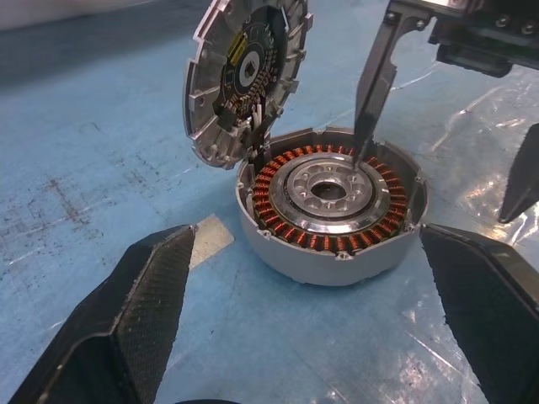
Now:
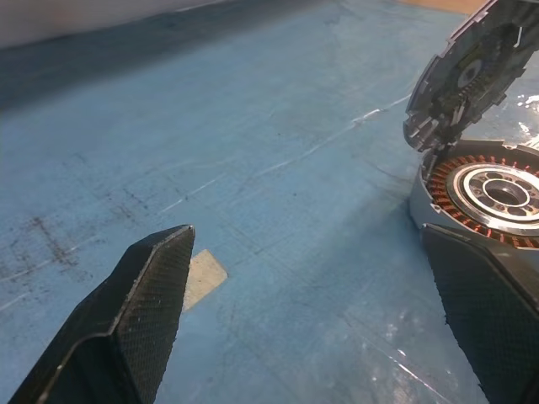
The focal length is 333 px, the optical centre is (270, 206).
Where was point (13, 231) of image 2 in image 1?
[30, 191]
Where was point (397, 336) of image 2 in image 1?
[399, 301]
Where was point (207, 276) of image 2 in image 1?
[214, 238]
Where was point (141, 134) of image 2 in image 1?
[156, 105]
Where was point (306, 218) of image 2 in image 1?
hidden
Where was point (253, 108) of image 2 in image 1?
hidden
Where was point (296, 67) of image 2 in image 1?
[312, 46]
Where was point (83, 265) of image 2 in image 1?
[95, 224]
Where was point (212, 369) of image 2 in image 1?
[214, 323]
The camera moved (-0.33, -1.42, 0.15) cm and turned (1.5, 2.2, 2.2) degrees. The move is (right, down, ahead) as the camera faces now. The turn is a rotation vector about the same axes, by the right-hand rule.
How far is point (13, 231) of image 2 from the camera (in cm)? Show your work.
In image 1: (30, 191)
Lens distortion: too large to triangulate
Depth by eye: about 21.0 cm
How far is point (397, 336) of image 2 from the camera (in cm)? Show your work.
In image 1: (399, 301)
Lens distortion: small
Without the rotation = (399, 301) rotated by (-1.5, -2.2, -2.2) degrees = (389, 304)
Parallax in y = 304 - 336 = -32 px
Pixels from centre = 304 - 206 = 98 px
Depth = (focal length * move down - pixels from centre * move ahead) / parallax = (333 * (-1.42) - 98 * 0.15) / (-32) = (-472.86 - 14.7) / (-32) = -487.56 / (-32) = 15.2 cm
